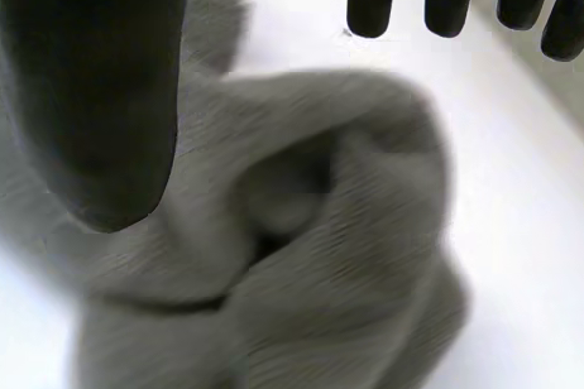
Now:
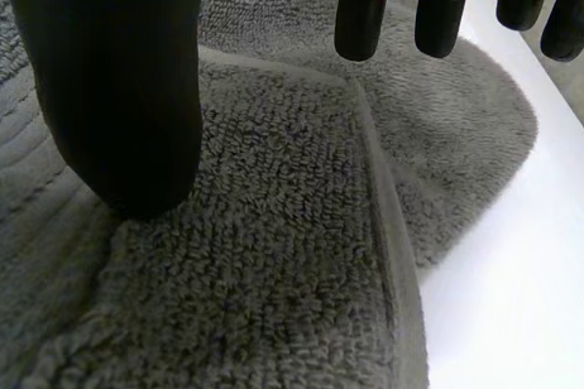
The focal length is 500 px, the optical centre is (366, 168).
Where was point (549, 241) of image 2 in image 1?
out of view
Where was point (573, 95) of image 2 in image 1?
out of view
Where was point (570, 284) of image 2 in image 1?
out of view
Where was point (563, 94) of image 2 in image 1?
out of view
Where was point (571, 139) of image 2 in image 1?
out of view
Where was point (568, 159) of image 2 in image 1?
out of view
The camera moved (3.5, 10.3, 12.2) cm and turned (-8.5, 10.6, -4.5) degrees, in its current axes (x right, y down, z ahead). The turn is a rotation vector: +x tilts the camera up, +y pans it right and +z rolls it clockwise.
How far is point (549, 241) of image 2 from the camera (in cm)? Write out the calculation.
Match in image 1: out of view, so can't triangulate
Depth by eye: about 35.2 cm
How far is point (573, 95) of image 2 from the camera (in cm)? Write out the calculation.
Match in image 1: out of view, so can't triangulate
Depth by eye: about 56.3 cm
